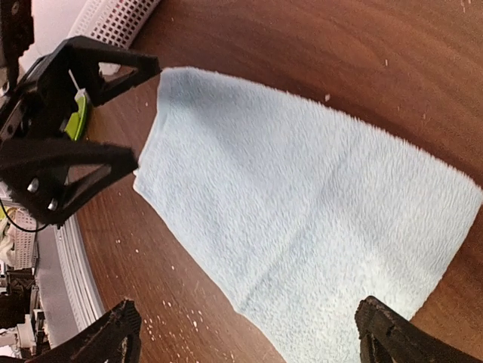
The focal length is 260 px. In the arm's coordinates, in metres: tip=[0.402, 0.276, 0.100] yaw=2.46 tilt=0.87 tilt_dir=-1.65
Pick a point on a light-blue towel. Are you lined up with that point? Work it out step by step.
Light-blue towel: pixel (311, 212)
Going straight down, the gripper lands at: (315, 287)
Offset right in the picture ≈ 0.002 m
Offset up in the picture ≈ 0.050 m
Picture right, in the arm's axes = (cos(yaw), sin(yaw)) = (cos(2.46), sin(2.46)) = (-0.777, 0.630)
Picture up, in the arm's axes = (-sin(yaw), cos(yaw)) = (-0.630, -0.777)
Move = offset right × picture right + offset up × picture up = 0.002 × (-0.777, 0.630) + 0.050 × (-0.630, -0.777) = (-0.033, -0.038) m
Goal = tip + move = (0.402, 0.276) + (-0.033, -0.038) = (0.369, 0.238) m
Length of the move = √((-0.033)² + (-0.038)²) = 0.050 m
Lined up (within 0.02 m)? 0.050 ≥ 0.02, so no
